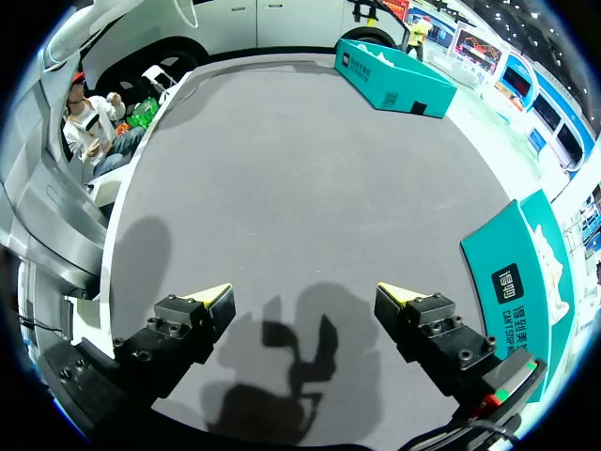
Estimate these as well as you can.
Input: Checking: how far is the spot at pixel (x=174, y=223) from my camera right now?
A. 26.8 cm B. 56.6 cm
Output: A
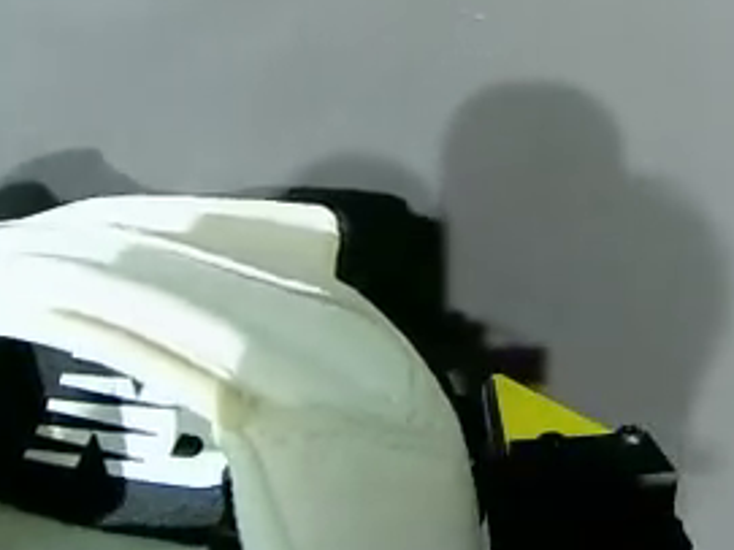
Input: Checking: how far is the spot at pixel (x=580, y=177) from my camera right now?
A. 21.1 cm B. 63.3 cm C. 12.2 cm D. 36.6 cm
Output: A
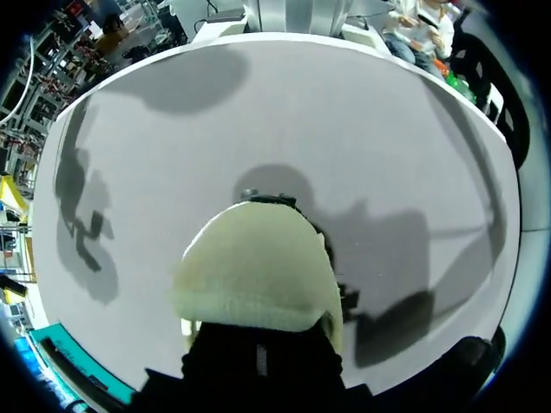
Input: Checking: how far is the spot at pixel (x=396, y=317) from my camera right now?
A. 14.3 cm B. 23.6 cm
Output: A
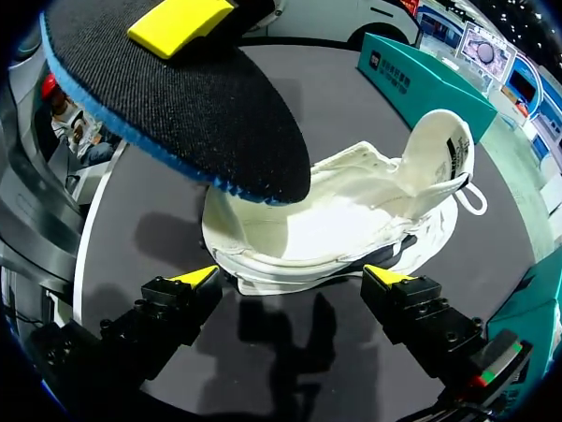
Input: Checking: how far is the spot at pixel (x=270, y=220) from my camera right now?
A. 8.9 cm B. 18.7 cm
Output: B
